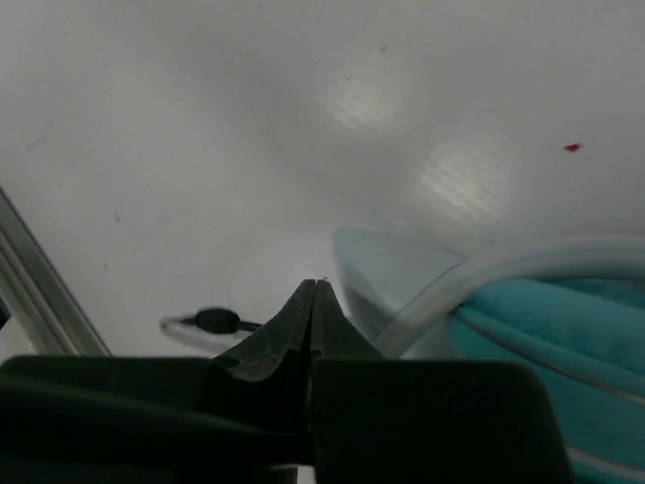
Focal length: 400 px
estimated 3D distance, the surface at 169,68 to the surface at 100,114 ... 0.079 metres
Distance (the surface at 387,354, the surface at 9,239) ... 0.390 metres
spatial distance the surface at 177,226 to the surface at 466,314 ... 0.207 metres
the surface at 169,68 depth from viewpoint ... 0.272 metres
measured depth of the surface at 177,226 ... 0.268 metres
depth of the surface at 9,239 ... 0.361 metres
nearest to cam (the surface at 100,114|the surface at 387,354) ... the surface at 387,354
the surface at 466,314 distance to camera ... 0.125 metres
